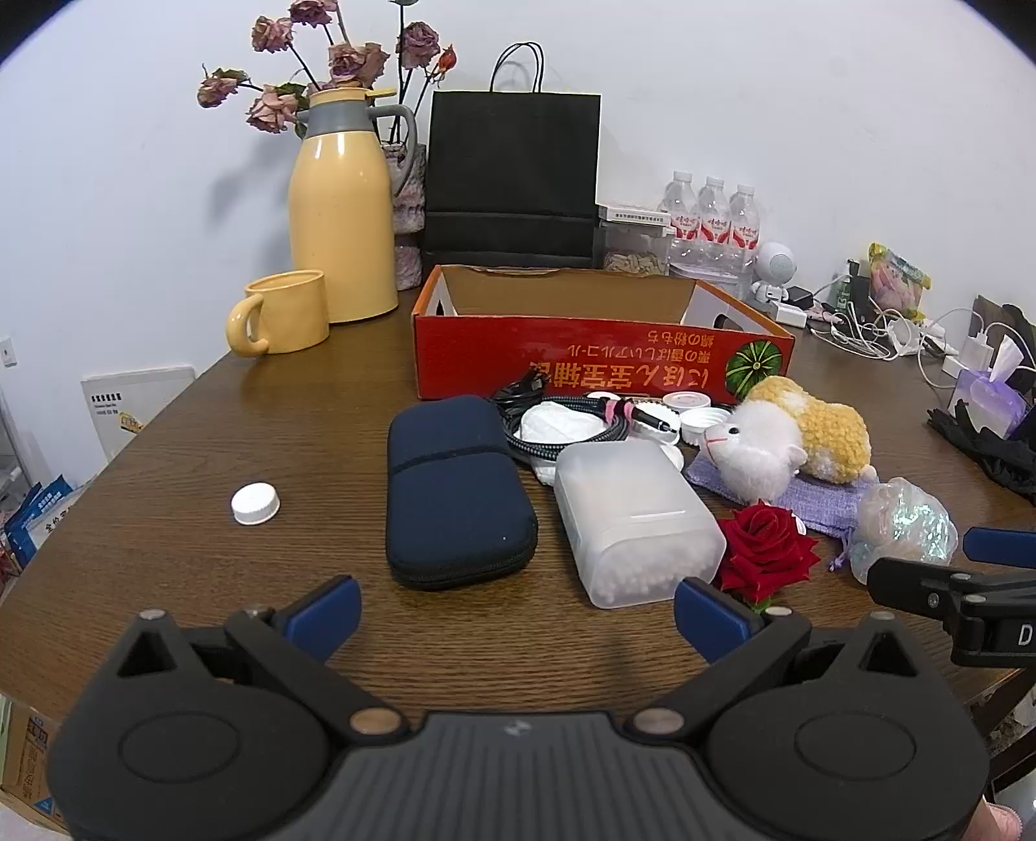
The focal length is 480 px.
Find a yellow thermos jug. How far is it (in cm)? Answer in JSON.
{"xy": [340, 191], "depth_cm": 47.9}
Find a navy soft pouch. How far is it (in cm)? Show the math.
Position in the image: (461, 518)
Opposite edges: (387, 505), (519, 478)
Size in pixels = sqrt((519 - 387)**2 + (505 - 478)**2) = 135 px
True size ~ 6.9 cm
Distance = focal length * true size / size in pixels = 480 * 6.9 / 135 = 24.5 cm
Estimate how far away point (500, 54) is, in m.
0.583
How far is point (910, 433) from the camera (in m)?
0.392
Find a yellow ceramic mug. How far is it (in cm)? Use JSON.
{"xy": [285, 308], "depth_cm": 45.7}
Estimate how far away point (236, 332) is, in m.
0.419
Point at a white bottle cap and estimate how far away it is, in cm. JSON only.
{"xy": [253, 503], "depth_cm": 25.1}
